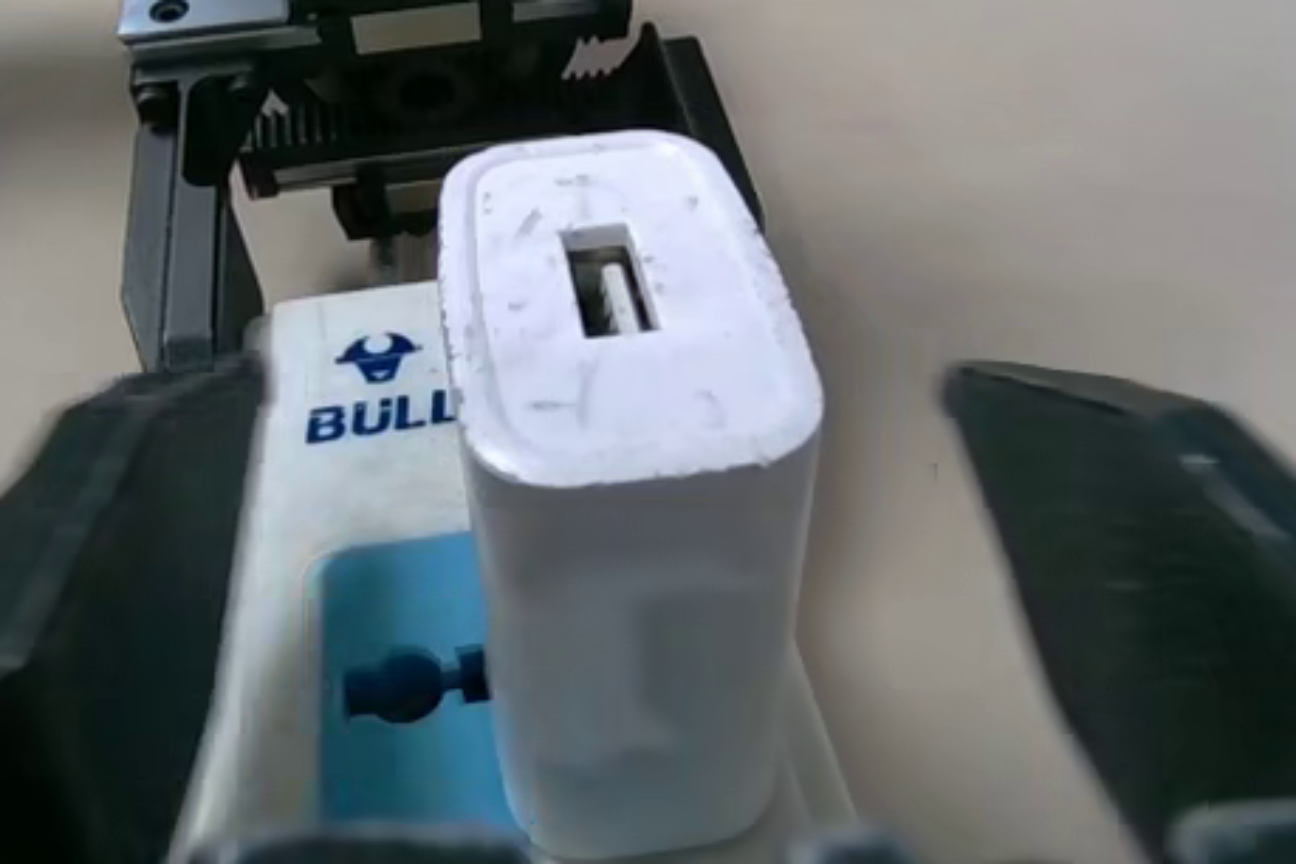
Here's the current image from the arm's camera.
Edge to edge, the white charger spans 0.9 in.
End to end, the white charger spans about 2.4 in.
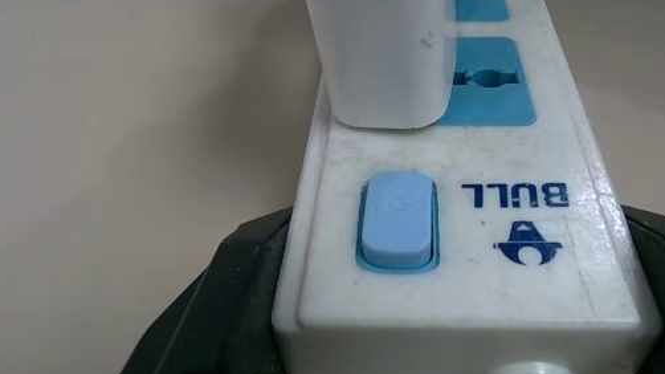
Edge to edge, the blue switch spans 0.5 in.
